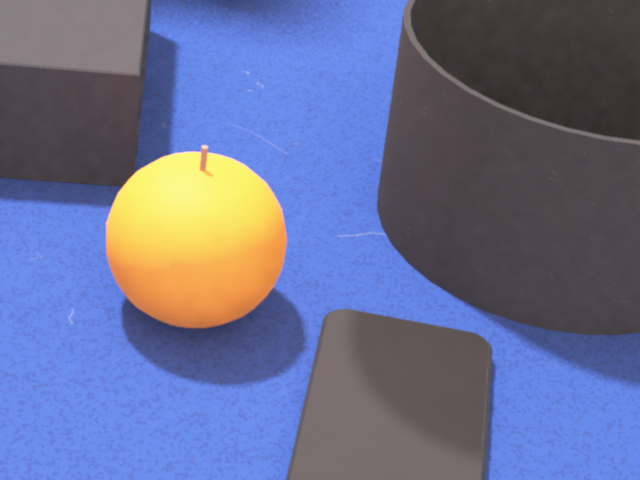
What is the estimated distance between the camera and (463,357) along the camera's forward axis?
1.756 feet

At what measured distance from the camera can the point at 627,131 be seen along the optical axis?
68.5 cm

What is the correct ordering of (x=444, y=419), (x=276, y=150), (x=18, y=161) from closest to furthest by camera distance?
(x=444, y=419), (x=18, y=161), (x=276, y=150)

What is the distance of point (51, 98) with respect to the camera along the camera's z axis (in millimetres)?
590

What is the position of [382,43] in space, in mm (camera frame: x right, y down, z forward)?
(36, -112, 772)

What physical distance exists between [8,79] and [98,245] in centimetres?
8.2

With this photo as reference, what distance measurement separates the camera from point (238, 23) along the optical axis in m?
0.771

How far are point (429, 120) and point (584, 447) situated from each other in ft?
0.478

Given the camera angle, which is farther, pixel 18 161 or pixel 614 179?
pixel 18 161

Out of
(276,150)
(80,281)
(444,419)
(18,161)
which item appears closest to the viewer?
(444,419)

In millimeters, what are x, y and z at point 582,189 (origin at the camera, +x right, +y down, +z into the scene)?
(102, -20, 529)

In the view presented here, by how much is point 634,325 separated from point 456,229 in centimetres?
8.6

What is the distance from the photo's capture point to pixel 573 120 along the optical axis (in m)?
0.695

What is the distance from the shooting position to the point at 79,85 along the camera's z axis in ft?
1.927

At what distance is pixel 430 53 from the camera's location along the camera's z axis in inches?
25.33

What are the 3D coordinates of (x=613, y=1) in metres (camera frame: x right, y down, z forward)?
(0.142, -0.116, 0.658)

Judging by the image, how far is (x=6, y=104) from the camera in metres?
0.591

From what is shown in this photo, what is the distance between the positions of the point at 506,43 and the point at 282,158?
0.125m

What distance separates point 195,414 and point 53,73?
0.567ft

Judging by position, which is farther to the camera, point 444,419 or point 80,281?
point 80,281

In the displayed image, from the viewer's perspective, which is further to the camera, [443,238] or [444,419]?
[443,238]

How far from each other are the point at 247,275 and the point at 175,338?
4.6 cm

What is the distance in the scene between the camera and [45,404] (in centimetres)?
49.6
